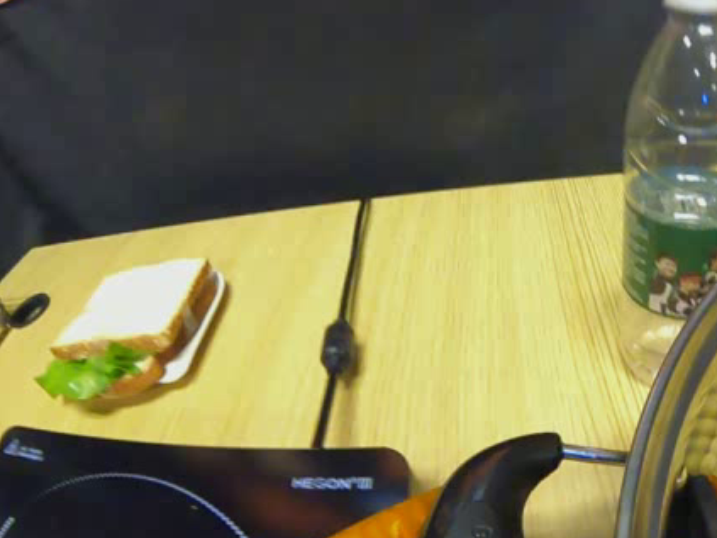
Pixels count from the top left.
camera to the surface at column 319, row 357 distance pls about 34.2 centimetres
For this image, determine the depth of the black induction cooktop at column 158, row 508. about 21.1 centimetres
depth of the sandwich plate at column 133, row 319 about 36.0 centimetres
Which one is deeper in the image, the surface at column 217, row 345 or the surface at column 273, row 201? the surface at column 273, row 201
